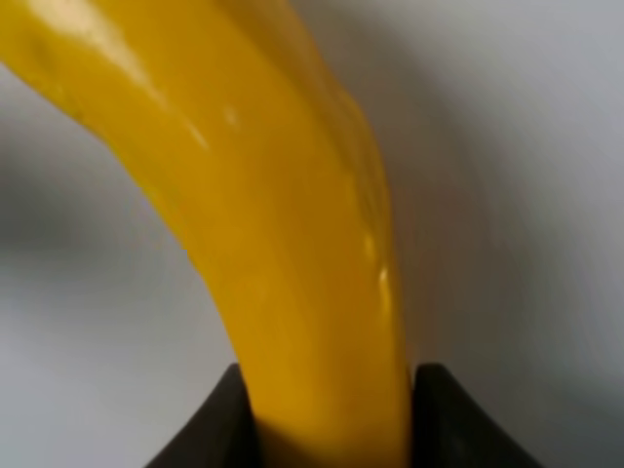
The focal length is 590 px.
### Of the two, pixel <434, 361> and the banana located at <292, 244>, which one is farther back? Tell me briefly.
Pixel <434, 361>, it's more distant.

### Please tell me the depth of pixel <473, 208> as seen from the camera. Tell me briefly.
118 mm from the camera.

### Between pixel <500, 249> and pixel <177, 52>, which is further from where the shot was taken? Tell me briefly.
Pixel <500, 249> is farther.

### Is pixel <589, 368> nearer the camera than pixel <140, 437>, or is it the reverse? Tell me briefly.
Pixel <589, 368> is nearer the lens.

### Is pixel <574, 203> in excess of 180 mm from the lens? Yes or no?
No

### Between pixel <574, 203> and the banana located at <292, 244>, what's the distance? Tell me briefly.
The distance is about 64 mm.

